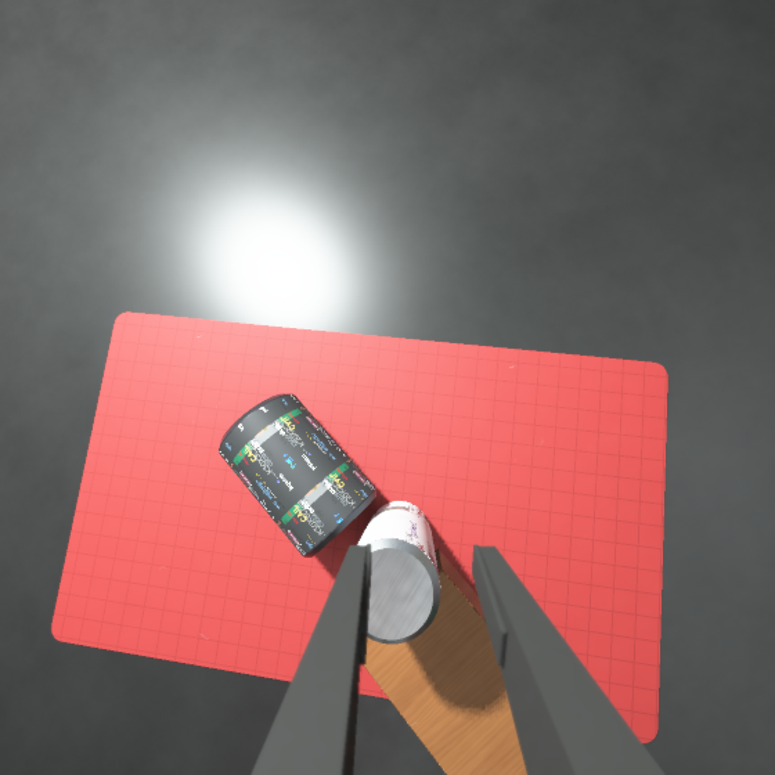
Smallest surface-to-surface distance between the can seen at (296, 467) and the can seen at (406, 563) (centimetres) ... 1.1
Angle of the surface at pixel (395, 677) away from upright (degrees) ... 90
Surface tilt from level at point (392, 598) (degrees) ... 0
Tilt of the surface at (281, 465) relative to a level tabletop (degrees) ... 5
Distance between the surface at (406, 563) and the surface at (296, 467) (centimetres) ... 10.9
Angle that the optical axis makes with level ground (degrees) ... 81
